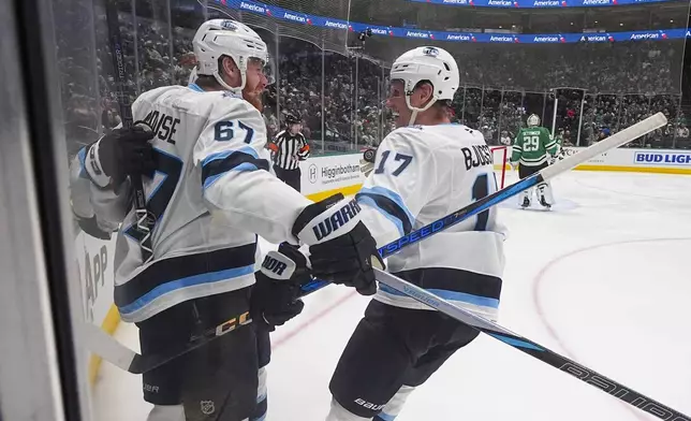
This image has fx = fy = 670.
### how far away is the black hockey glove located at 339,243 from the camera in this shot
Measure in feet.
5.9

### Hey, how wide's the white hockey jersey located at 192,202 (feet)?
2.3

### How much distance separates the camera from the white hockey jersey located at 192,202 (feet)?
6.6

### Quick check: width of the black hockey glove located at 339,243 (feet)?
0.6

